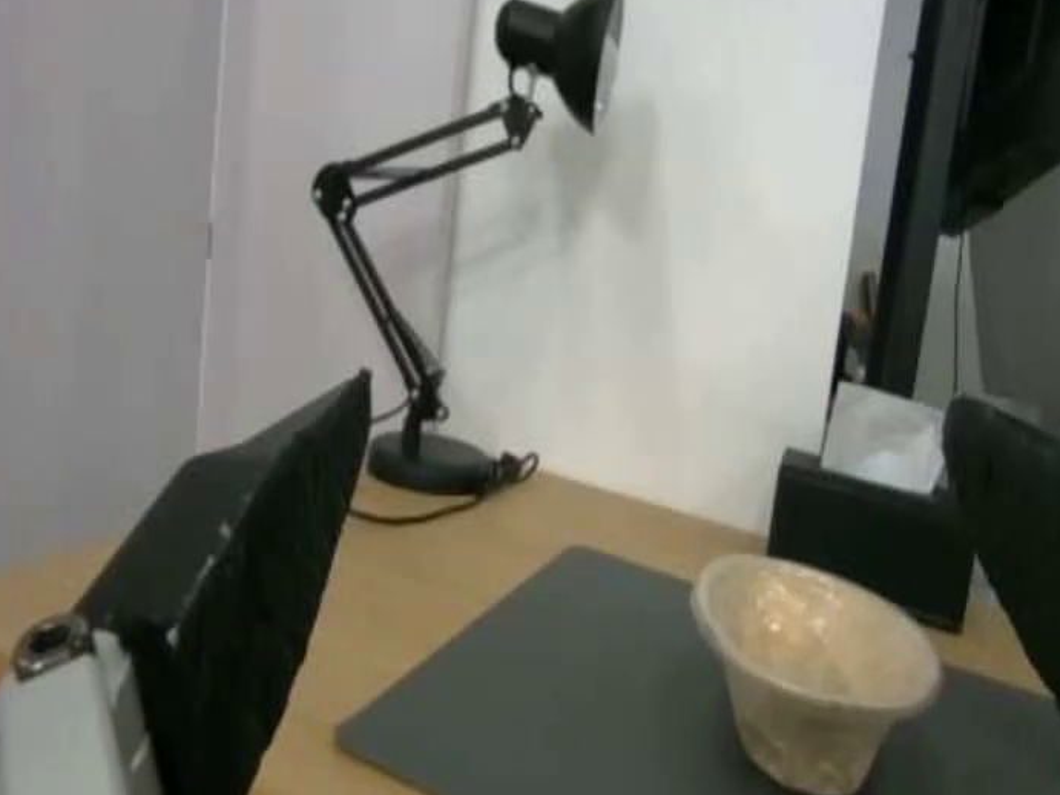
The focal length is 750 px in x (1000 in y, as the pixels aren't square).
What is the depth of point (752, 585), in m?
0.552
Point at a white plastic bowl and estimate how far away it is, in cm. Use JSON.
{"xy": [826, 662], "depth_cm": 52.3}
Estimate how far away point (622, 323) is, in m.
1.003
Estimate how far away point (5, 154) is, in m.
0.845
